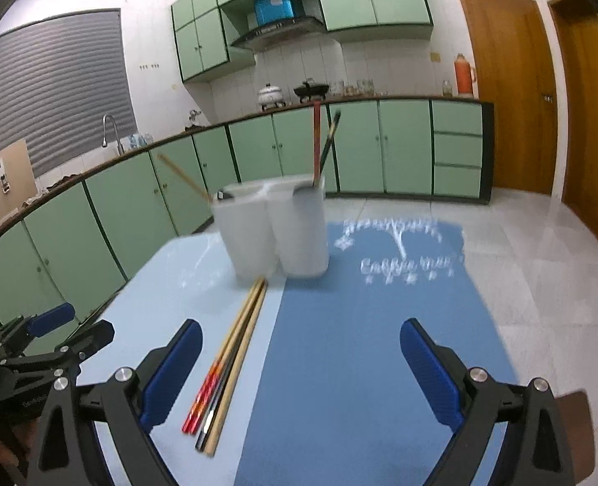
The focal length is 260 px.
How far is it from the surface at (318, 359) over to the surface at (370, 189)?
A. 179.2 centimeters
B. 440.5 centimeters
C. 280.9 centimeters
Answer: A. 179.2 centimeters
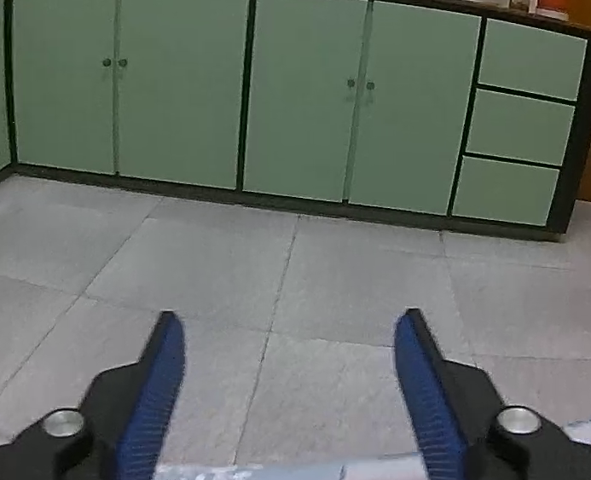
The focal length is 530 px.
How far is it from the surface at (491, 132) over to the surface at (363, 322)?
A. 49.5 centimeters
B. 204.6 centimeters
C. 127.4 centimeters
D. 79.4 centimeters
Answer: D. 79.4 centimeters
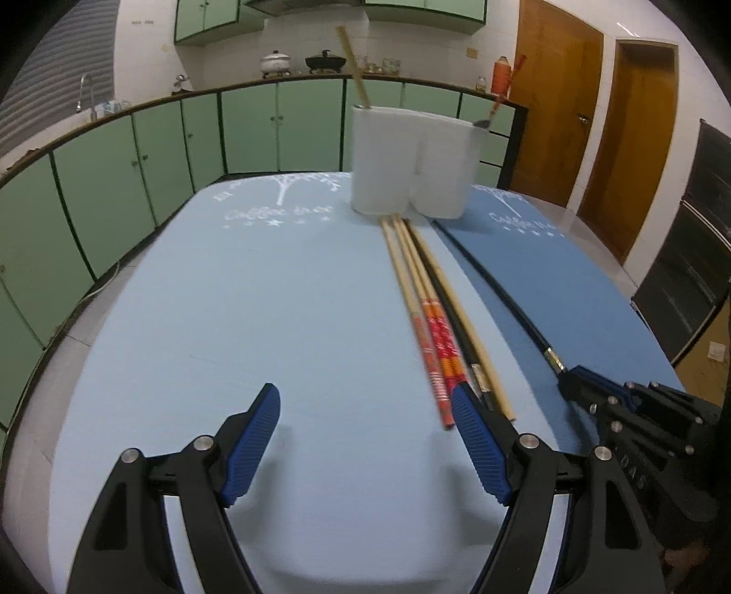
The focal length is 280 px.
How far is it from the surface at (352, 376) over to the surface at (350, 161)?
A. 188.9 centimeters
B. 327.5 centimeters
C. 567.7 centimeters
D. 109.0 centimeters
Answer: A. 188.9 centimeters
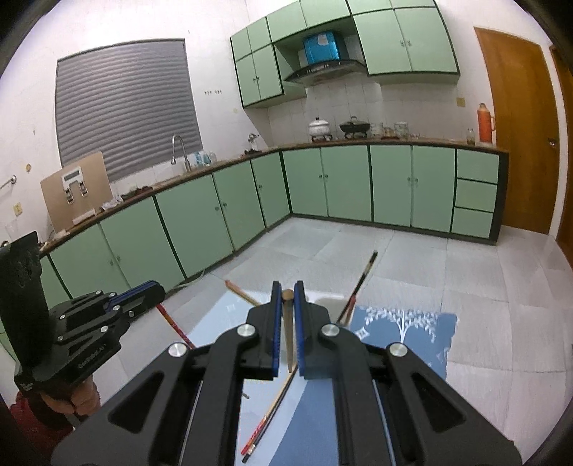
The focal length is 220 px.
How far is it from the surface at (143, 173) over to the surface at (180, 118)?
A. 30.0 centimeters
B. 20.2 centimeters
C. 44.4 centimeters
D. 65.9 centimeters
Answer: D. 65.9 centimeters
